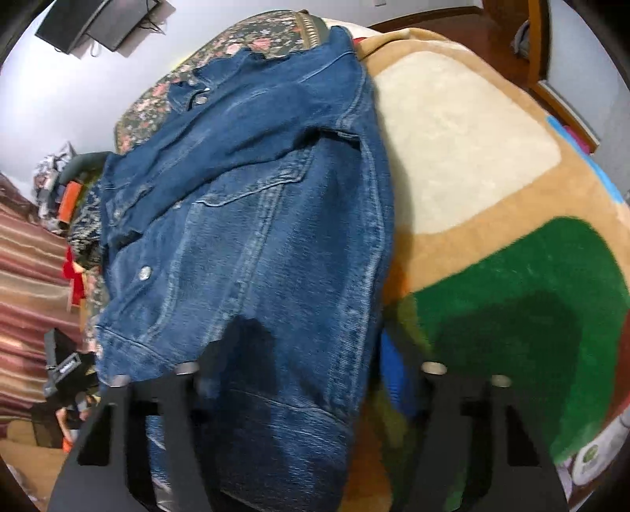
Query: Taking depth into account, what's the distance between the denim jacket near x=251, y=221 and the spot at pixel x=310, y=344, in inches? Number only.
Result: 3
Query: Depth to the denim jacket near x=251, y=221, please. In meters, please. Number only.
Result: 0.15
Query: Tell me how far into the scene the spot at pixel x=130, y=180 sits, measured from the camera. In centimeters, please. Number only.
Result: 30
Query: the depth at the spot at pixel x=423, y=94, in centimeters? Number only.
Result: 15
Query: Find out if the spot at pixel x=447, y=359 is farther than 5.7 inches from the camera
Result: No.
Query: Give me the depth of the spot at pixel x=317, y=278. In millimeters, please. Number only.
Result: 113
